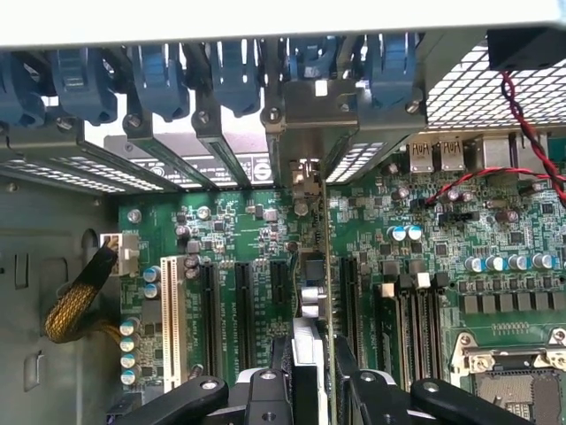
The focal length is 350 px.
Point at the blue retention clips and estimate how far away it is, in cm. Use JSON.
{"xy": [234, 74], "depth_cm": 8.8}
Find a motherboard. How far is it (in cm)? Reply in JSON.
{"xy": [240, 230], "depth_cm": 21.0}
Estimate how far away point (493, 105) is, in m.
0.146
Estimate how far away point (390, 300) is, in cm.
18.3
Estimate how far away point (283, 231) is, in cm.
21.0
